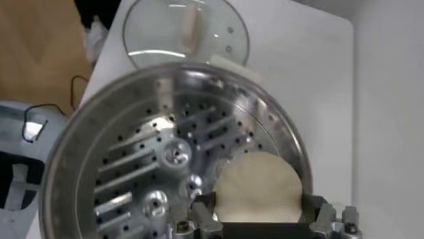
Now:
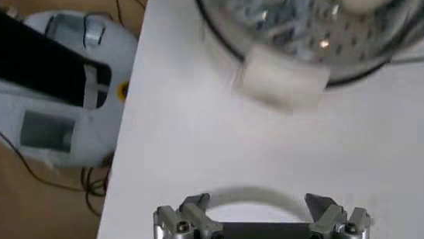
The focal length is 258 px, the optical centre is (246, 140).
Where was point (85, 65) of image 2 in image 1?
[14, 164]
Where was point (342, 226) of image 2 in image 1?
on the gripper
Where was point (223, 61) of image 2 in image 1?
hidden
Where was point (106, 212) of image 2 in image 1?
out of view
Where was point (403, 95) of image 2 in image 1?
out of view
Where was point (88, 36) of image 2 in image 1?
[28, 129]
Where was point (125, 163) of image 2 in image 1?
out of view
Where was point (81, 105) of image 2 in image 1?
[2, 206]
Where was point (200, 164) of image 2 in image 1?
out of view
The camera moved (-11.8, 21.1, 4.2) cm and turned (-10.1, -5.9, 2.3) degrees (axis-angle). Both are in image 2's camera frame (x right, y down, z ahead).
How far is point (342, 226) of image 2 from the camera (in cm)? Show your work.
In image 1: it moves with the camera, so can't triangulate
Depth by eye ≈ 16.2 cm
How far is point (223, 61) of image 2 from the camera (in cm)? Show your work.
In image 1: hidden, so can't triangulate
Depth by eye ≈ 45.8 cm
